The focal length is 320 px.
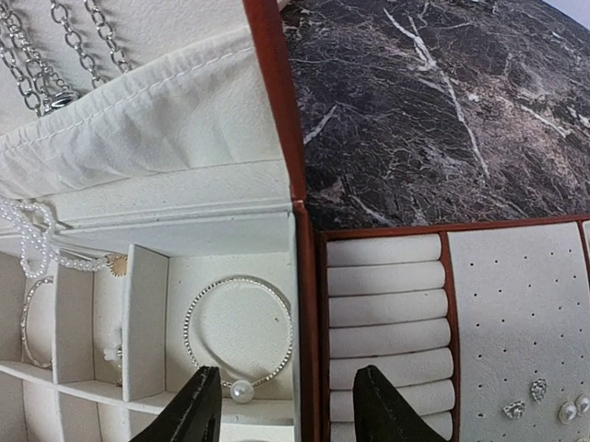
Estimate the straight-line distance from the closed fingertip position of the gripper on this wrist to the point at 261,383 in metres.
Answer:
0.059

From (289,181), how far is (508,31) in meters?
0.266

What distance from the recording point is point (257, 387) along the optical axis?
0.143 metres

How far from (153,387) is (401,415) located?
0.129 m

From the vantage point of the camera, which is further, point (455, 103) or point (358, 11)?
point (358, 11)

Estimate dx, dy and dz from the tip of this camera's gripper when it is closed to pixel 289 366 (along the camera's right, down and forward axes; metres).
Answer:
(0.001, 0.019, 0.051)

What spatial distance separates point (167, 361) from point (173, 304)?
0.033 meters

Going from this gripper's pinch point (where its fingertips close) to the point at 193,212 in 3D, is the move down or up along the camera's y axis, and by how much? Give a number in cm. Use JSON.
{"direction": "up", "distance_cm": 5.6}

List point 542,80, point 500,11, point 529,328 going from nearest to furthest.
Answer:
point 529,328 < point 542,80 < point 500,11

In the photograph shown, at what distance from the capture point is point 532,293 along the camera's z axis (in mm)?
122

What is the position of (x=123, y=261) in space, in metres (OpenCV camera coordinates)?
(-0.095, 0.023, 0.166)

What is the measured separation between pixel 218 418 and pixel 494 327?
0.125m

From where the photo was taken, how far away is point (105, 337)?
0.162 metres

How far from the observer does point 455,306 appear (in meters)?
0.128

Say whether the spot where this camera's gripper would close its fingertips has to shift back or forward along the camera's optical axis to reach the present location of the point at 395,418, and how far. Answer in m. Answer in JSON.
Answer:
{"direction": "back", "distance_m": 0.033}

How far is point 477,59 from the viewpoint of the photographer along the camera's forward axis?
0.192 m

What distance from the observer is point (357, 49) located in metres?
0.208

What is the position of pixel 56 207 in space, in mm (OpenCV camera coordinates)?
(-114, -7, 128)

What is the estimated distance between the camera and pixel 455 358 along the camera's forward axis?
0.121m

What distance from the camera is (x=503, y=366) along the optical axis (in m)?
0.114

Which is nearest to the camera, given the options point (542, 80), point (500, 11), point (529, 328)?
point (529, 328)

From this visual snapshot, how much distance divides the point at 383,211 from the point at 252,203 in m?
0.084

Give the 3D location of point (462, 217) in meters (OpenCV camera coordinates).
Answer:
(0.100, -0.002, 0.160)

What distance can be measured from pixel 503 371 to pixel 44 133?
220 millimetres

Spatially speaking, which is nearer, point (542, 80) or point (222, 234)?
point (222, 234)

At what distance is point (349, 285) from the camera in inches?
5.50

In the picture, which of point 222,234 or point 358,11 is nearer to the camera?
point 222,234
